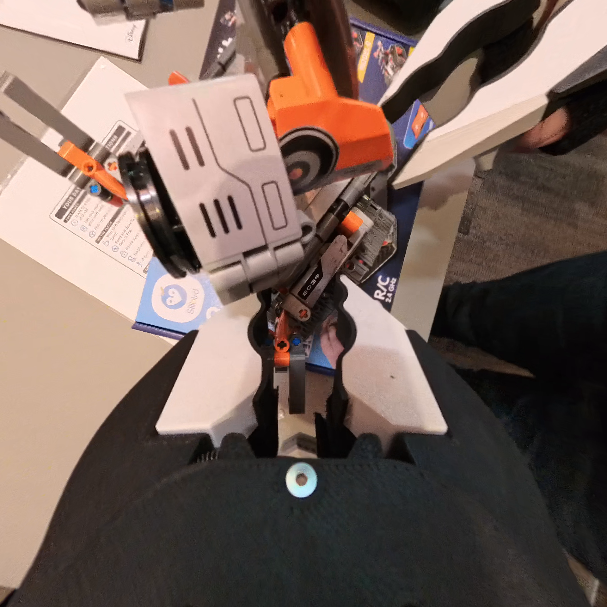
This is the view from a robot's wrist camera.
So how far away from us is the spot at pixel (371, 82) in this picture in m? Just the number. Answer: 0.233
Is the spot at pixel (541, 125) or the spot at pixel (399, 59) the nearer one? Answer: spot at pixel (541, 125)
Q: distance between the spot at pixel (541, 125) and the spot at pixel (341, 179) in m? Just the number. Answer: 0.126
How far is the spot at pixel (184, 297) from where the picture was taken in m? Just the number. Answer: 0.226
